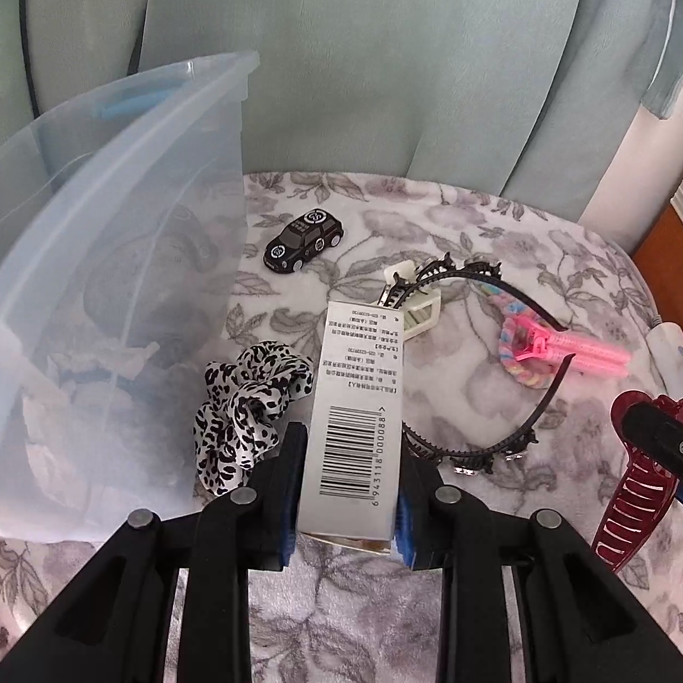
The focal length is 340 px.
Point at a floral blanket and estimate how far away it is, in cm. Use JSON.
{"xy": [352, 617], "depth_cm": 13.4}
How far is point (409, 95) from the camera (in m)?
0.245
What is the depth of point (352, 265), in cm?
27.1
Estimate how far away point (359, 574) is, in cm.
14.9
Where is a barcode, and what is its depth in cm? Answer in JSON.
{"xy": [349, 452], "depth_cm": 8.3}
